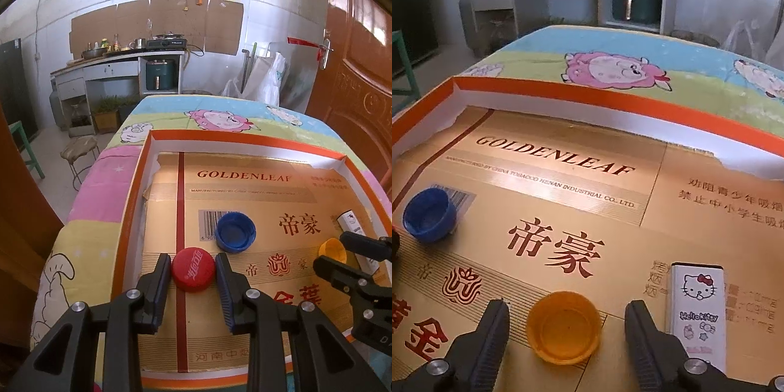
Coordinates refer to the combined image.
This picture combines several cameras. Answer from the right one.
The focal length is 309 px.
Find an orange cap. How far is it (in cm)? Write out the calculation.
Location: (564, 326)
Edges: (526, 323), (601, 333)
Size in pixels = √((601 - 526)² + (333 - 323)²) = 76 px
Real size ≈ 3.0 cm
Depth = focal length · real size / size in pixels = 309 · 3.0 / 76 = 12.2 cm
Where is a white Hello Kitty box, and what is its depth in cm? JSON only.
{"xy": [697, 311], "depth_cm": 11.5}
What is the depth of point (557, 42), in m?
0.367
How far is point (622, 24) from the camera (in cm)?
131.1
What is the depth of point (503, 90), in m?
0.226
